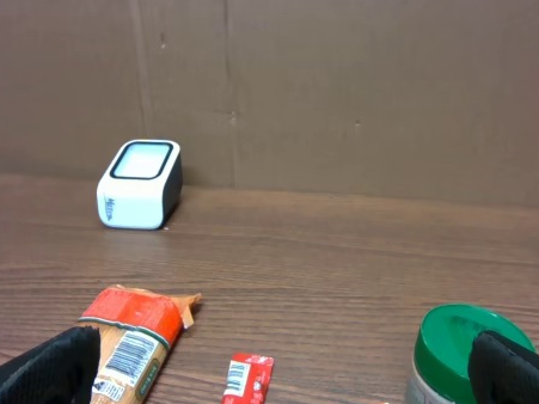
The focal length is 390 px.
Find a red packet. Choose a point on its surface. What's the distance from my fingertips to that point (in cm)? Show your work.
Where the fingertips would meet: pixel (284, 348), depth ~ 9.5 cm
Red packet: pixel (250, 368), depth ~ 30.3 cm
Forward = object depth - fingertip depth = 30.3 - 9.5 = 20.8 cm
Right of the fingertips ~ -2.7 cm
Down from the fingertips ~ 9.2 cm
Distance = sqrt(forward**2 + right**2 + down**2) = sqrt(20.8**2 + (-2.7)**2 + 9.2**2) = 22.9 cm
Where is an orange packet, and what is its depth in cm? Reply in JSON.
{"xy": [139, 317], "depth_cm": 32.0}
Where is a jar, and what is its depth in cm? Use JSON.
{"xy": [439, 403], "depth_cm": 22.4}
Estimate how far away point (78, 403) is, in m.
0.087
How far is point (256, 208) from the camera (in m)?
0.578
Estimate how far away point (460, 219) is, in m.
0.549
